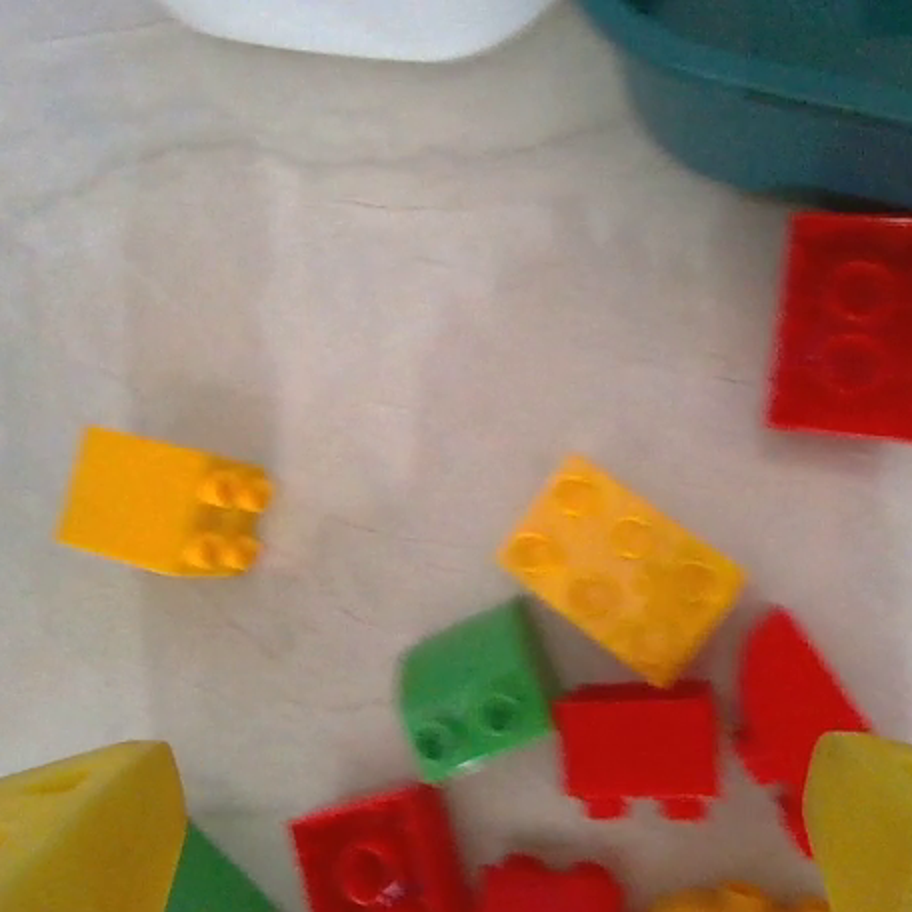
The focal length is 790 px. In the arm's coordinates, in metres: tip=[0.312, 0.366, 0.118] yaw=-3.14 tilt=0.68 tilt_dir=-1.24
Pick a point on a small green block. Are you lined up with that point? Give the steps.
Small green block: at (473, 691)
Going straight down, the gripper lands at: (579, 711)
Error right in the image ≈ -0.023 m
Error up in the image ≈ 0.004 m
Image right, in the arm's axes = (cos(yaw), sin(yaw)) = (cos(-3.14), sin(-3.14)) = (-1.000, -0.002)
Image up, in the arm's axes = (-sin(yaw), cos(yaw)) = (0.002, -1.000)
Move = error right × image right + error up × image up = -0.023 × (-1.000, -0.002) + 0.004 × (0.002, -1.000) = (0.023, -0.004) m
Target = tip + move = (0.312, 0.366) + (0.023, -0.004) = (0.335, 0.362) m
Length of the move = √(0.023² + (-0.004)²) = 0.023 m
Lined up (within 0.02 m)? 0.023 ≥ 0.02, so no
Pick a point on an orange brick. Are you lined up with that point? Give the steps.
Orange brick: at (619, 567)
Going straight down, the gripper lands at: (579, 711)
Error right in the image ≈ 0.008 m
Error up in the image ≈ 0.030 m
Image right, in the arm's axes = (cos(yaw), sin(yaw)) = (cos(-3.14), sin(-3.14)) = (-1.000, -0.002)
Image up, in the arm's axes = (-sin(yaw), cos(yaw)) = (0.002, -1.000)
Move = error right × image right + error up × image up = 0.008 × (-1.000, -0.002) + 0.030 × (0.002, -1.000) = (-0.008, -0.030) m
Target = tip + move = (0.312, 0.366) + (-0.008, -0.030) = (0.304, 0.336) m
Length of the move = √((-0.008)² + (-0.030)²) = 0.031 m
Lined up (within 0.02 m)? 0.031 ≥ 0.02, so no
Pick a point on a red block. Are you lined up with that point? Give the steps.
Red block: at (643, 747)
Going straight down, the gripper lands at: (579, 711)
Error right in the image ≈ 0.013 m
Error up in the image ≈ -0.007 m
Image right, in the arm's axes = (cos(yaw), sin(yaw)) = (cos(-3.14), sin(-3.14)) = (-1.000, -0.002)
Image up, in the arm's axes = (-sin(yaw), cos(yaw)) = (0.002, -1.000)
Move = error right × image right + error up × image up = 0.013 × (-1.000, -0.002) + (-0.007) × (0.002, -1.000) = (-0.013, 0.007) m
Target = tip + move = (0.312, 0.366) + (-0.013, 0.007) = (0.299, 0.373) m
Length of the move = √((-0.013)² + 0.007²) = 0.015 m
Lined up (within 0.02 m)? 0.015 < 0.02, so yes
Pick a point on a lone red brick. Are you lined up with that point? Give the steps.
Lone red brick: at (859, 323)
Going straight down, the gripper lands at: (579, 711)
Error right in the image ≈ 0.061 m
Error up in the image ≈ 0.080 m
Image right, in the arm's axes = (cos(yaw), sin(yaw)) = (cos(-3.14), sin(-3.14)) = (-1.000, -0.002)
Image up, in the arm's axes = (-sin(yaw), cos(yaw)) = (0.002, -1.000)
Move = error right × image right + error up × image up = 0.061 × (-1.000, -0.002) + 0.080 × (0.002, -1.000) = (-0.061, -0.080) m
Target = tip + move = (0.312, 0.366) + (-0.061, -0.080) = (0.251, 0.286) m
Length of the move = √((-0.061)² + (-0.080)²) = 0.101 m
Lined up (within 0.02 m)? 0.101 ≥ 0.02, so no
